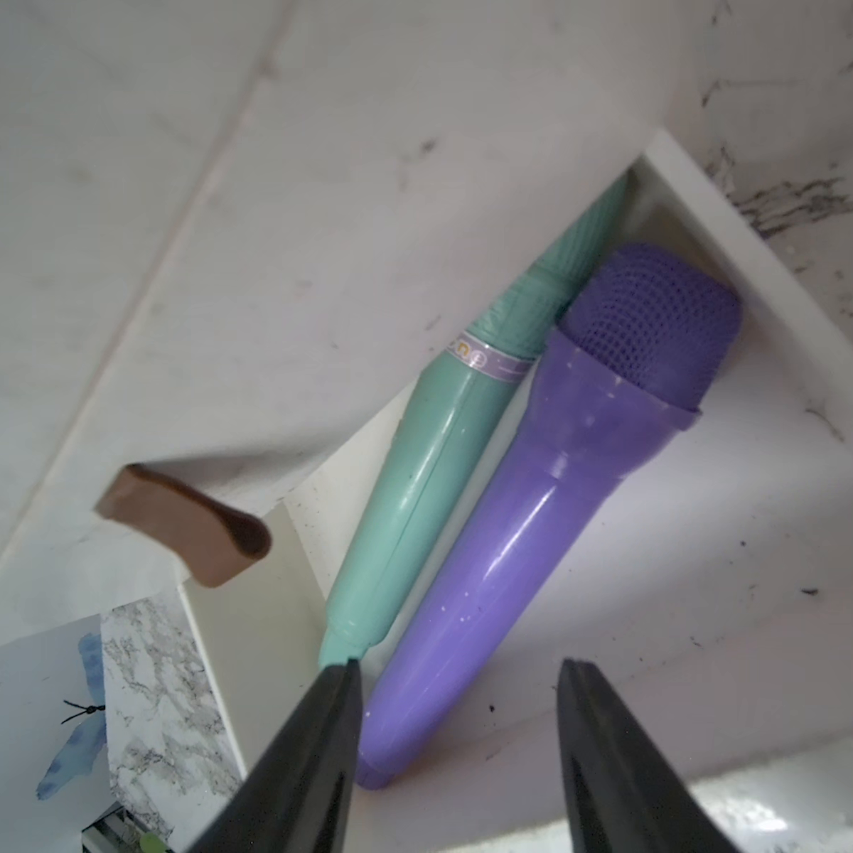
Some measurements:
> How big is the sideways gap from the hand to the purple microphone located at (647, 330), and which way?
That's 5.3 centimeters right.
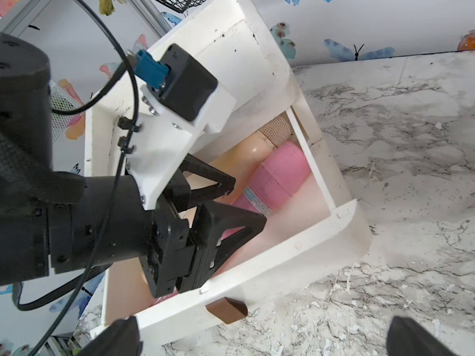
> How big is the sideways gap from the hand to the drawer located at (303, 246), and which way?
That's 3.4 centimeters right.
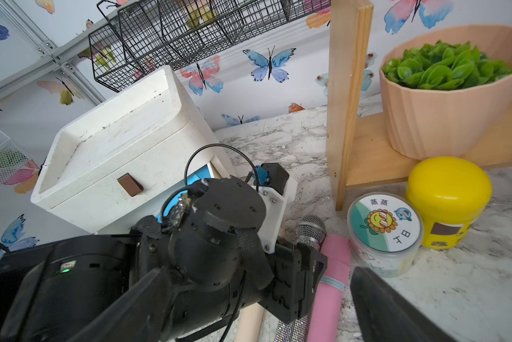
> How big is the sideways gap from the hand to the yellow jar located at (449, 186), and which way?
That's 22.0 centimeters right.
